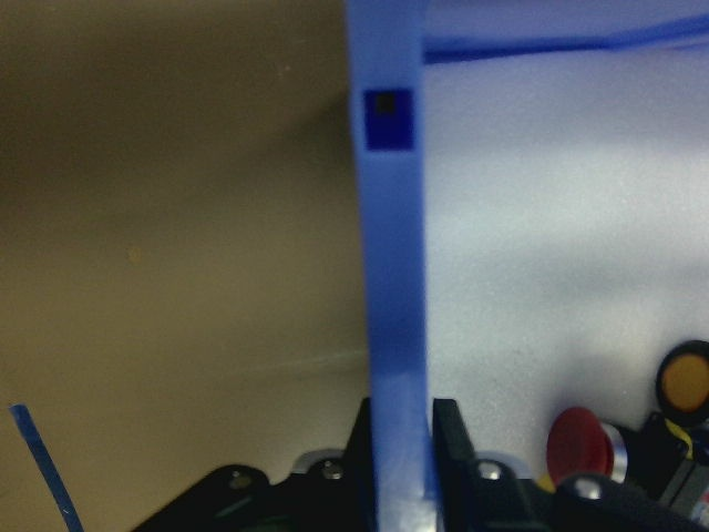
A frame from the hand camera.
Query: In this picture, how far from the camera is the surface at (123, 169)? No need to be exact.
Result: 230mm, roughly.
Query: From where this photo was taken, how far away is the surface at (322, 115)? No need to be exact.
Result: The depth is 218mm.
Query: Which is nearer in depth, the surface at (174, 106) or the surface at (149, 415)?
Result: The surface at (174, 106) is closer.
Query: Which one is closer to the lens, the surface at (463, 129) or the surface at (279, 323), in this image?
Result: Should be the surface at (463, 129).
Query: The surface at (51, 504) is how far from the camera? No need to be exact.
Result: I'd say 293mm.
